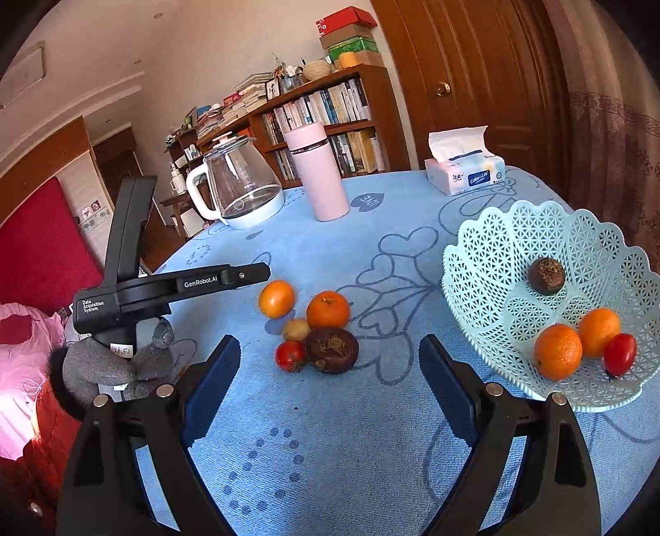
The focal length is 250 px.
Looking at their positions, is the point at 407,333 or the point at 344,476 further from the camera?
the point at 407,333

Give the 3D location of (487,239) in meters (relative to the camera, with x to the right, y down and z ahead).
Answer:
(0.152, -0.029, 0.206)

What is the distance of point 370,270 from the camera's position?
0.926ft

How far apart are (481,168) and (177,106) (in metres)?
3.034

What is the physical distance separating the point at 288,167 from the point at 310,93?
1.690 feet

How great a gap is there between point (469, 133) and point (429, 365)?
0.432 metres

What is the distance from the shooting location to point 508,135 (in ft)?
2.585

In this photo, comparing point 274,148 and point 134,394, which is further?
point 274,148

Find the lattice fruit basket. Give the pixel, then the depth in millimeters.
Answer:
[495,248], 206 millimeters

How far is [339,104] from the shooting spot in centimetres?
103.5

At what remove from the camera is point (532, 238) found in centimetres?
19.7

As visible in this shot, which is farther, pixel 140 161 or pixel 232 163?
pixel 140 161

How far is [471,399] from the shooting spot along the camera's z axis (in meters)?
0.064

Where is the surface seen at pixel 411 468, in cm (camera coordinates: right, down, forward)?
(5.1, 12.0, 11.2)

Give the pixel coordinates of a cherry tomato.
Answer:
[620,353]

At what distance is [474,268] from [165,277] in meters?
0.238

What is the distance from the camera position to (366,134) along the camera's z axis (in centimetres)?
104.6

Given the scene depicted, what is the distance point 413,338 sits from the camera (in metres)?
0.194

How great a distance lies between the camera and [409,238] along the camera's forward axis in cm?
30.6
